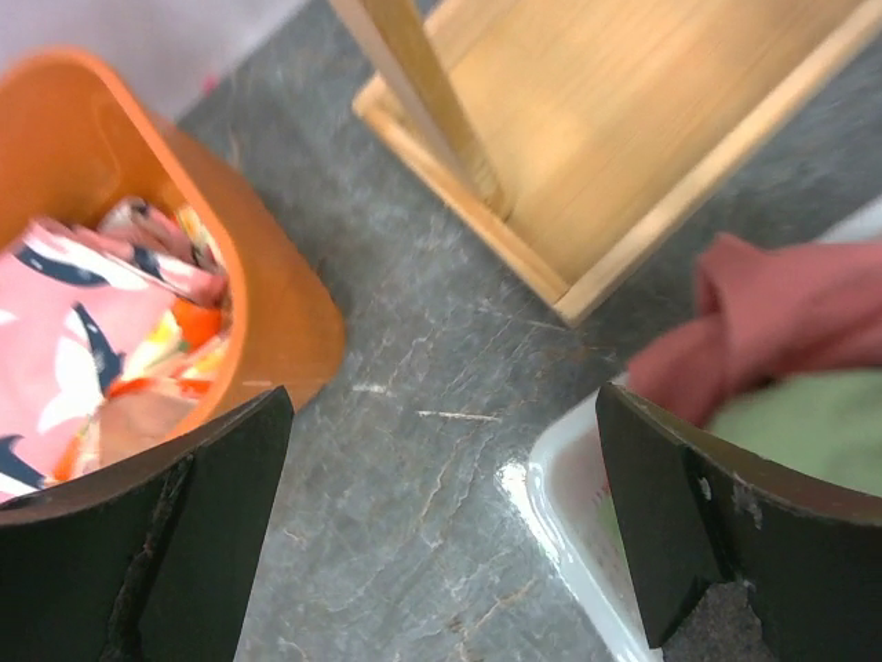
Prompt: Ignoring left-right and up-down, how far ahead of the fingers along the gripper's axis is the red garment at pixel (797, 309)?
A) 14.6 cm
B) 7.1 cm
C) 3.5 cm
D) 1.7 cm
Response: B

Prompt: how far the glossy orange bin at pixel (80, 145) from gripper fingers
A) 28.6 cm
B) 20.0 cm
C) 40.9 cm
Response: C

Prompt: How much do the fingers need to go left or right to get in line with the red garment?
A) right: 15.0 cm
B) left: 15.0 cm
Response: A

